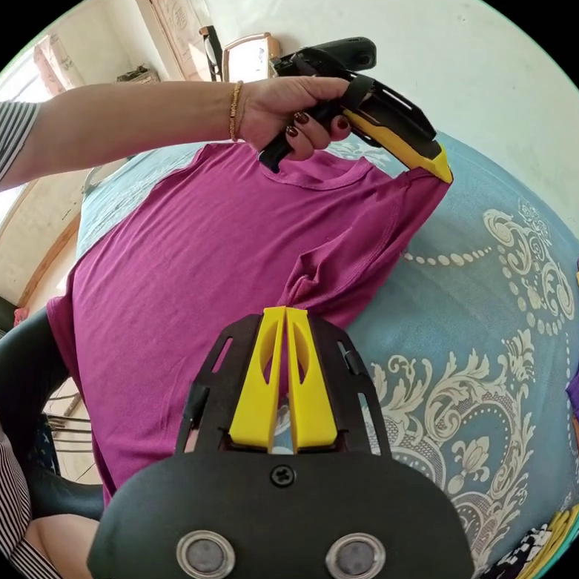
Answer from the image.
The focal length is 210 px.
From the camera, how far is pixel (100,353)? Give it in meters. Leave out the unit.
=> 0.243
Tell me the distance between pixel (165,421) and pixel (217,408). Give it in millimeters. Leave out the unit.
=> 198
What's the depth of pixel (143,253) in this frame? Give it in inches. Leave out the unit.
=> 13.7
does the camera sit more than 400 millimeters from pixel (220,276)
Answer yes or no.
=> No.
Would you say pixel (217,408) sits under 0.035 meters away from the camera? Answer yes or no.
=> No.
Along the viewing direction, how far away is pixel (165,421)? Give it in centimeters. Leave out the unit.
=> 18.0
